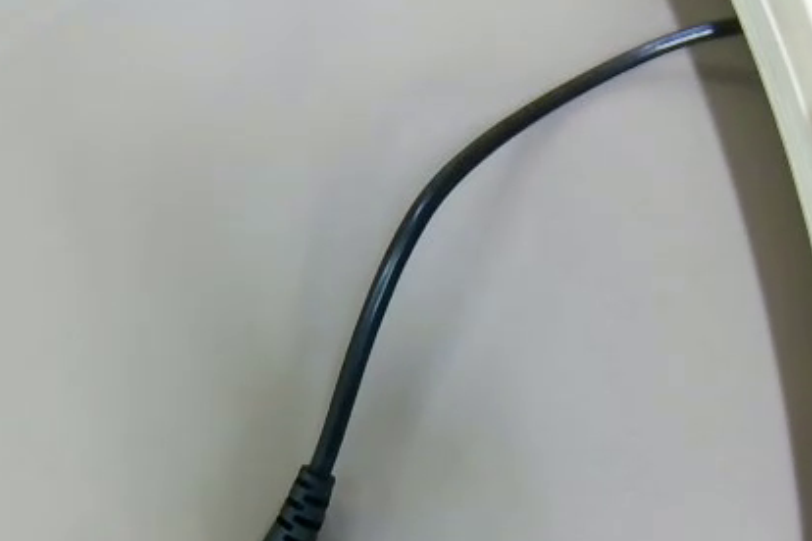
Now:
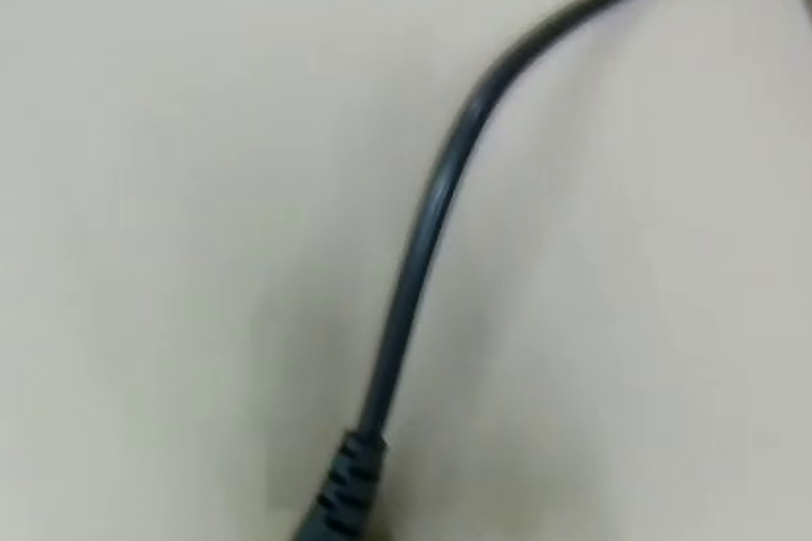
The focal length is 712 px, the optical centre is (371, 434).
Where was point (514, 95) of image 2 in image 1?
[452, 190]
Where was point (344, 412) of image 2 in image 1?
[301, 449]
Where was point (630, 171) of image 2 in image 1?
[544, 254]
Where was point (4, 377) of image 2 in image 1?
[17, 406]
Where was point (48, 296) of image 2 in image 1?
[58, 340]
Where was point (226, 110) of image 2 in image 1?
[216, 193]
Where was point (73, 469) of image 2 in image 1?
[73, 487]
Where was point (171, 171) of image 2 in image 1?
[168, 241]
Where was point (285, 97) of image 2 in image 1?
[264, 184]
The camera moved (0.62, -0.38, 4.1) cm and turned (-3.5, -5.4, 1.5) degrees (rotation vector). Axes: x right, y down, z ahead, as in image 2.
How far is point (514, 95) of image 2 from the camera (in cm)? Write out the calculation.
Same point in image 1: (452, 190)
Lens distortion: too large to triangulate
Depth by eye: about 16.9 cm
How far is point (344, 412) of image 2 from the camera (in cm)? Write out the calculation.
Same point in image 1: (301, 449)
Lens distortion: small
Corrected for the turn = (301, 449) rotated by (3.5, 5.4, -1.5) degrees = (368, 406)
Parallax in x = 368 - 344 = 24 px
Pixels from centre = 368 - 371 = -3 px
Depth = (focal length * move right - pixels from centre * move ahead) / parallax = (712 * 0.62 - (-3) * 4.1) / 24 = (441.44 - (-12.3)) / 24 = 453.74 / 24 = 18.9 cm
